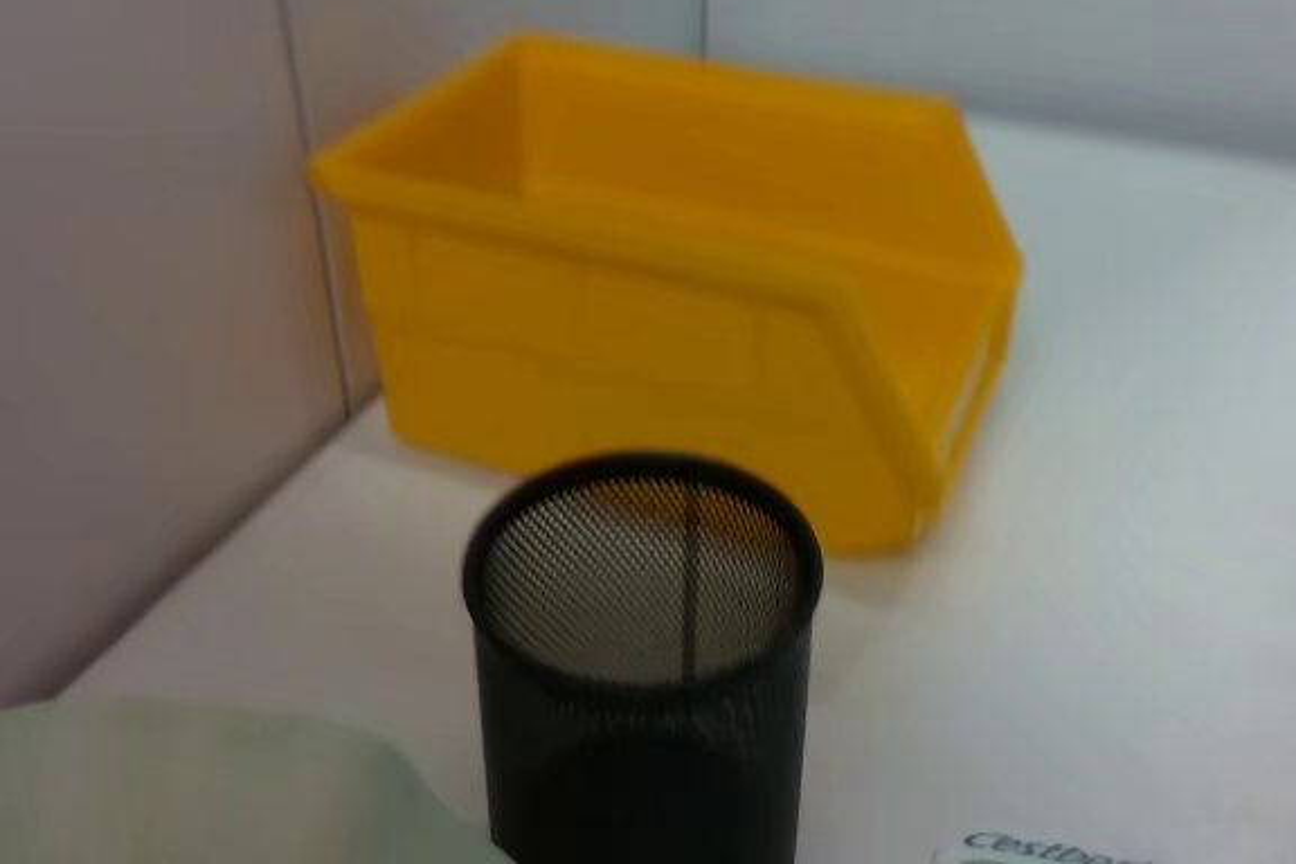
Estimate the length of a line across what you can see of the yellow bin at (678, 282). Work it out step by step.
Actual size ≈ 24.1 cm
Opposite edges: (351, 239), (1006, 347)
Size in pixels = sqrt((1006 - 351)^2 + (347 - 239)^2) = 664 px
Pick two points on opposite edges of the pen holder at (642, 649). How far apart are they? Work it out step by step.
Actual size ≈ 7.3 cm
Opposite edges: (475, 658), (808, 658)
Size in pixels = 808 - 475 = 333 px
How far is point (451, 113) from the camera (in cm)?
50.9
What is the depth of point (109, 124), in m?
0.392
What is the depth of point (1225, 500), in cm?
50.2
